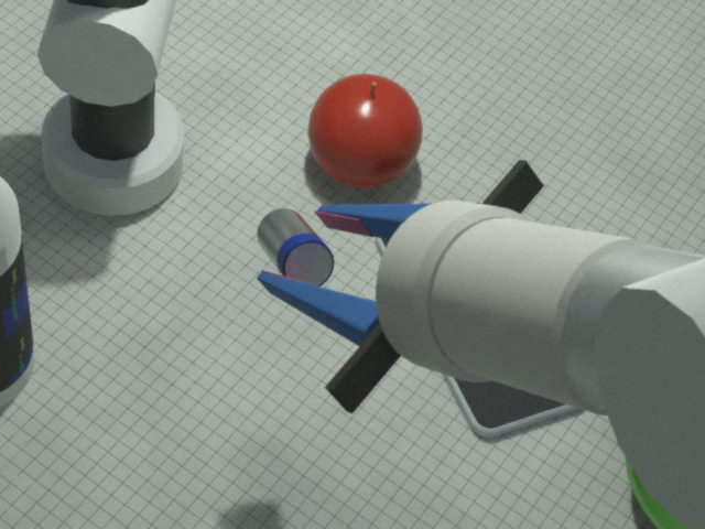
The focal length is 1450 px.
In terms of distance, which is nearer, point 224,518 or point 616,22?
point 224,518

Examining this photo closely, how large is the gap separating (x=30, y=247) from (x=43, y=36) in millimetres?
151

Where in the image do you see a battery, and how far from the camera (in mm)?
(295, 247), 693 mm

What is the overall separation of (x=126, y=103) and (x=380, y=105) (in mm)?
163

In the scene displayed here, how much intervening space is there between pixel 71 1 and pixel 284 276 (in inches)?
8.48

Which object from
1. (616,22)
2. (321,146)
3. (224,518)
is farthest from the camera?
(616,22)

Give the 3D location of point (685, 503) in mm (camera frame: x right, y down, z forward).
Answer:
(103, 74, 451)

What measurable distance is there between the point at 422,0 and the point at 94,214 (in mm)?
304

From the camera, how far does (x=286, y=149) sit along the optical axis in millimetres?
957

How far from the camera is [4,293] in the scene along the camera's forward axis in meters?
0.745

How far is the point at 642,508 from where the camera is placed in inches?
31.64

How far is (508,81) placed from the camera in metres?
1.017

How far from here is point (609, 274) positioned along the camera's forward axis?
0.494 metres

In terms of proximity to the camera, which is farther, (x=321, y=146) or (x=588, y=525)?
(x=321, y=146)

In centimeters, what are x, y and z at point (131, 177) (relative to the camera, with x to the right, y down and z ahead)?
(-13.5, -5.3, 88.4)

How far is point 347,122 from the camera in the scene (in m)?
0.895

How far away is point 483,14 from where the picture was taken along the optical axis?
3.455 feet

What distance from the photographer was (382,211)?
67.5cm
